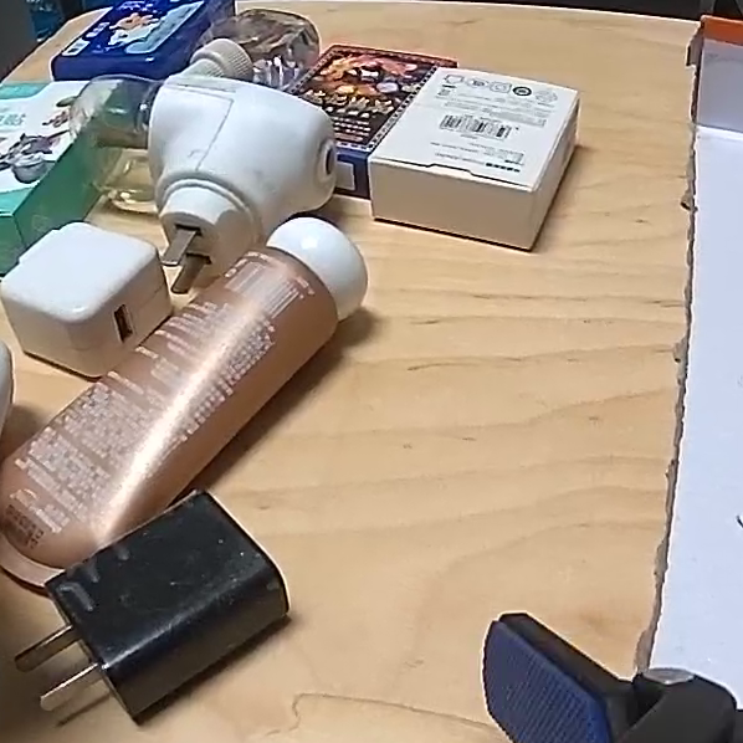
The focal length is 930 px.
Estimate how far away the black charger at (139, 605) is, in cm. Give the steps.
Physical size: about 3.7 cm
Endpoints: (101, 549), (193, 684)
Size in the image = sqrt((193 - 101)^2 + (684 - 549)^2) = 163 px
Depth = focal length * physical size / size in the image = 930 * 3.7 / 163 = 21.1 cm
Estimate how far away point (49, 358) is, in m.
0.288
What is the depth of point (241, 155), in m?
0.286
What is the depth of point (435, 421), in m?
0.254
